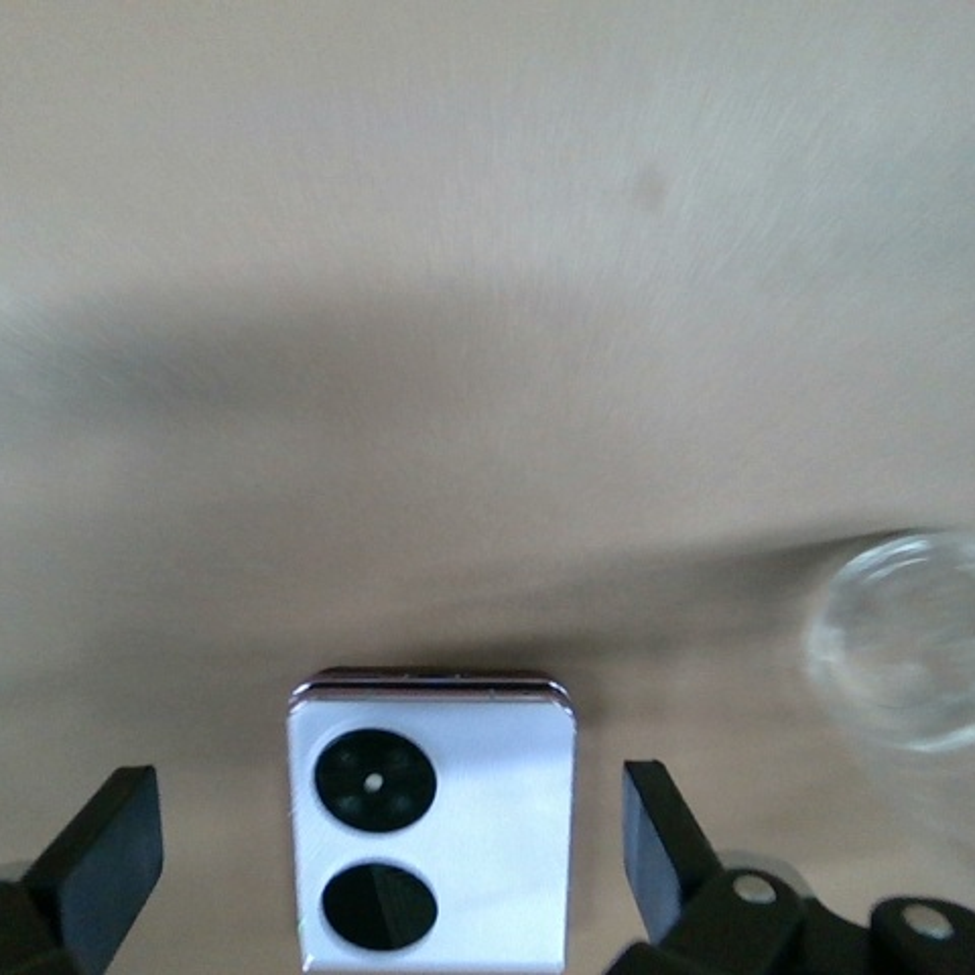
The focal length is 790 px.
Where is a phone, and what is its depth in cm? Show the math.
Location: (429, 854)
Opposite edges: (291, 821), (571, 821)
Size in pixels = 571 - 291 = 280 px
Physical size ~ 7.5 cm
Depth = focal length * physical size / size in pixels = 790 * 7.5 / 280 = 21.2 cm
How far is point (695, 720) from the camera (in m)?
0.217
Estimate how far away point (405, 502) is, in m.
0.205
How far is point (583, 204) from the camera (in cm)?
18.6
